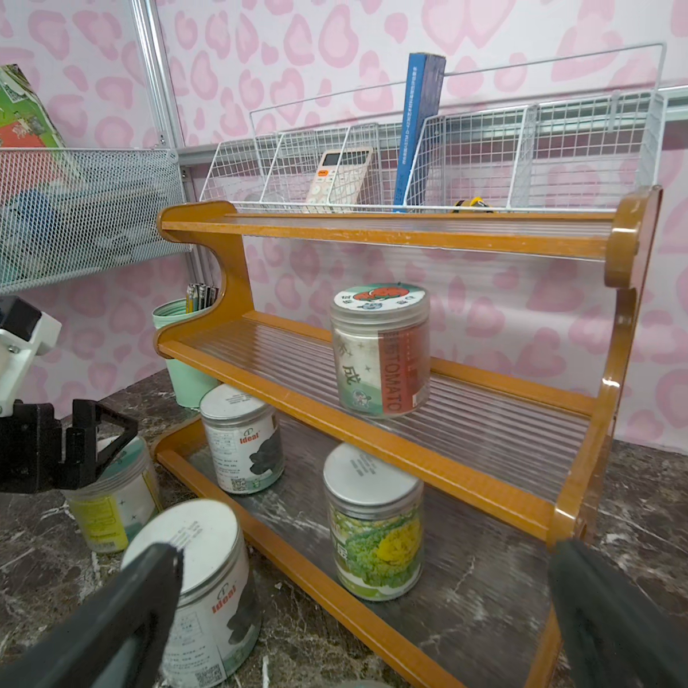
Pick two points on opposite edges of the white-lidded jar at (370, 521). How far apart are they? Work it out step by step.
True size ≈ 7.5 cm
Edges: (330, 521), (421, 521)
Size in the image = 421 − 330 = 91 px
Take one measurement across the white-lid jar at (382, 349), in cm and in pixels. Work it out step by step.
True size ≈ 7.8 cm
Edges: (334, 352), (429, 348)
Size in the image = √((429 − 334)² + (352 − 348)²) = 95 px
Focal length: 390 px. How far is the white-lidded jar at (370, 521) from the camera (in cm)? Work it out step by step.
Distance = focal length × true size ÷ size in the image = 390 × 7.5 ÷ 91 = 32.1 cm
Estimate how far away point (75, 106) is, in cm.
66.9
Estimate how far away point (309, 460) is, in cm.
50.8
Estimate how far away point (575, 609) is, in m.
0.083
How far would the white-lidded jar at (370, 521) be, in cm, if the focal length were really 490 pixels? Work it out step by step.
Distance = focal length × true size ÷ size in the image = 490 × 7.5 ÷ 91 = 40.4 cm
